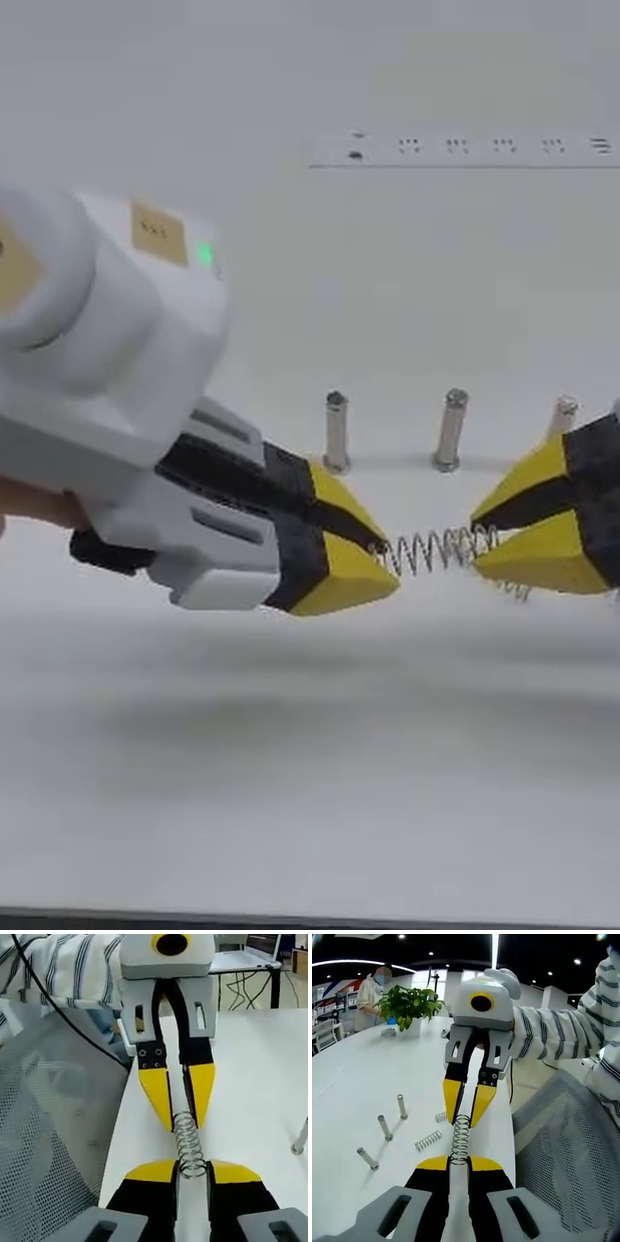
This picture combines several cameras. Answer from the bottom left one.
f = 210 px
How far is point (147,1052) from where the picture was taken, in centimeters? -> approximately 15.8 cm
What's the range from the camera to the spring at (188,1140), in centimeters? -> approximately 13.6 cm
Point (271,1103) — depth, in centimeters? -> approximately 27.8 cm
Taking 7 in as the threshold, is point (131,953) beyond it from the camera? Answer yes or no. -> no
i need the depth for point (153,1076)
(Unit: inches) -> approximately 6.1 in
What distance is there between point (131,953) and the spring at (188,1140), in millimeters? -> approximately 140 mm
